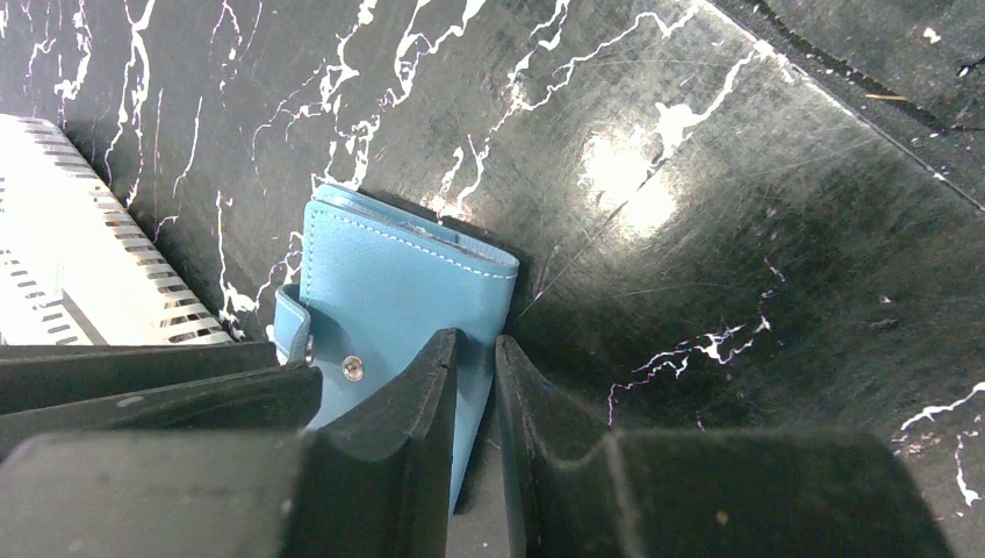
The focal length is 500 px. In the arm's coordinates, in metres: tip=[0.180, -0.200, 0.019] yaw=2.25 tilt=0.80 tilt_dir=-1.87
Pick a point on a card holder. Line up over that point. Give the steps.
Card holder: pixel (404, 279)
Going straight down, the gripper lands at: (475, 343)
Error right in the picture ~ -0.022 m
Error up in the picture ~ 0.018 m
Picture right, in the arm's axes = (cos(yaw), sin(yaw)) = (cos(2.25), sin(2.25)) = (-0.628, 0.778)
Picture up, in the arm's axes = (-sin(yaw), cos(yaw)) = (-0.778, -0.628)
Move = error right * picture right + error up * picture up = -0.022 * (-0.628, 0.778) + 0.018 * (-0.778, -0.628) = (0.000, -0.028) m
New position = tip + move = (0.180, -0.200) + (0.000, -0.028) = (0.180, -0.228) m
Length of the move = sqrt(0.000**2 + (-0.028)**2) = 0.028 m
Already lined up (within 0.02 m)? 0.028 >= 0.02, so no
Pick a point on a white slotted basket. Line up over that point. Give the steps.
White slotted basket: pixel (93, 291)
Going straight down, the gripper lands at: (475, 343)
Error right in the picture ~ -0.221 m
Error up in the picture ~ -0.011 m, ignoring height (the point only appears above the landing spot because of the viewpoint)
Picture right, in the arm's axes = (cos(yaw), sin(yaw)) = (cos(2.25), sin(2.25)) = (-0.628, 0.778)
Picture up, in the arm's axes = (-sin(yaw), cos(yaw)) = (-0.778, -0.628)
Move = error right * picture right + error up * picture up = -0.221 * (-0.628, 0.778) + (-0.011) * (-0.778, -0.628) = (0.147, -0.165) m
New position = tip + move = (0.180, -0.200) + (0.147, -0.165) = (0.327, -0.365) m
Length of the move = sqrt(0.147**2 + (-0.165)**2) = 0.221 m
Already lined up (within 0.02 m)? 0.221 >= 0.02, so no
